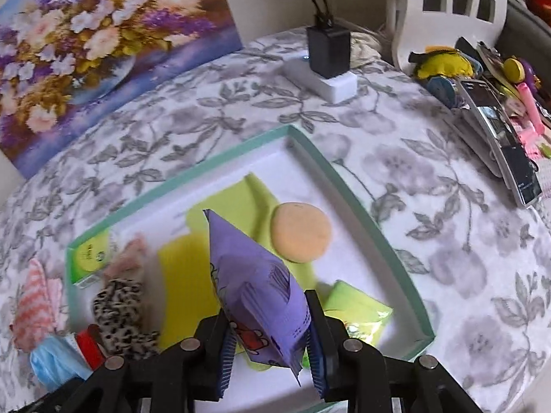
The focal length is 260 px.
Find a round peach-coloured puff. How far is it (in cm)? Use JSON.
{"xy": [301, 232], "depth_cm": 19.3}
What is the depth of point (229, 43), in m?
0.40
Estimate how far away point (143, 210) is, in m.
0.25
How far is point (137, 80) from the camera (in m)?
0.39
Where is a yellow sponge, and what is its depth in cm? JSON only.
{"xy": [180, 282], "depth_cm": 18.3}
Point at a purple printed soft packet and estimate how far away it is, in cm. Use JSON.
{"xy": [255, 282], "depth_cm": 8.5}
